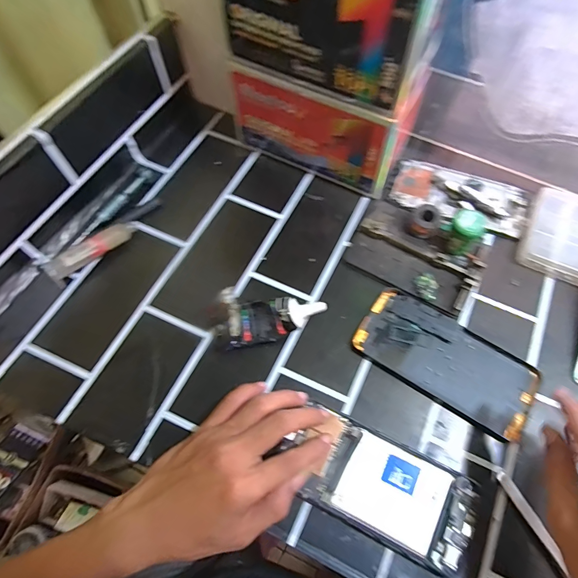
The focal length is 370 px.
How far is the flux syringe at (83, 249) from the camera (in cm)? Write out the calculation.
Edge pixels: (49, 277), (131, 222)
True span across the line of sight: about 9.5 cm
Span in pixels = sqrt((131 - 49)^2 + (277 - 222)^2) = 99 px
Depth = focal length * true span / span in pixels = 370 * 9.5 / 99 = 35.5 cm
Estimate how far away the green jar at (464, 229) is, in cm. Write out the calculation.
Edge pixels: (464, 208), (464, 254)
True span across the line of sight: about 4.7 cm
Span in pixels = 254 - 208 = 46 px
Depth = focal length * true span / span in pixels = 370 * 4.7 / 46 = 37.8 cm
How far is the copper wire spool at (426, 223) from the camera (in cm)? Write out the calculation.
Edge pixels: (407, 222), (441, 222)
True span across the line of sight: about 3.6 cm
Span in pixels = 441 - 407 = 34 px
Depth = focal length * true span / span in pixels = 370 * 3.6 / 34 = 39.2 cm
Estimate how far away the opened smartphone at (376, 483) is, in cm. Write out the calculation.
Edge pixels: (313, 471), (466, 547)
True span across the line of sight: about 13.5 cm
Span in pixels = sqrt((466 - 313)^2 + (547 - 471)^2) = 171 px
Depth = focal length * true span / span in pixels = 370 * 13.5 / 171 = 29.2 cm
